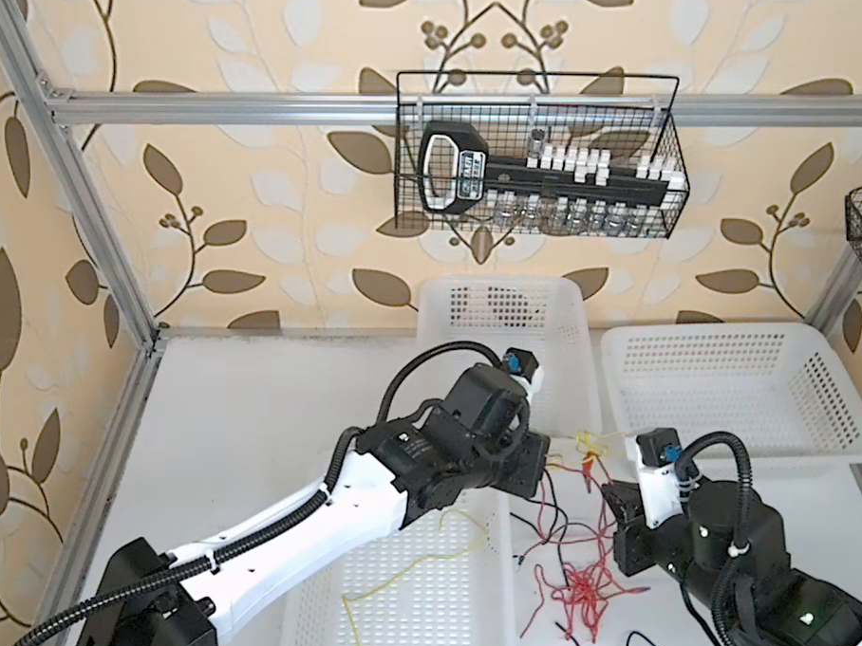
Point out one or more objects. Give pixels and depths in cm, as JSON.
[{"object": "yellow cable", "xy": [467, 550], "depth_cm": 94.9}]
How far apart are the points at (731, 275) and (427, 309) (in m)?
0.51
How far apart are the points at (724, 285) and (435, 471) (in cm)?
83.0
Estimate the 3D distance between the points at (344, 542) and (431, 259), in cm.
70.2
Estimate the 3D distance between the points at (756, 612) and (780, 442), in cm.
58.3
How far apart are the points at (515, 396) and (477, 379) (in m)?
0.04
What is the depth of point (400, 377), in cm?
73.8
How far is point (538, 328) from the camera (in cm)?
121.0
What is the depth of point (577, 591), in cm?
89.8
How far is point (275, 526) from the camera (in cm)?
49.7
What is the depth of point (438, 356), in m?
0.76
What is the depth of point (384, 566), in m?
0.95
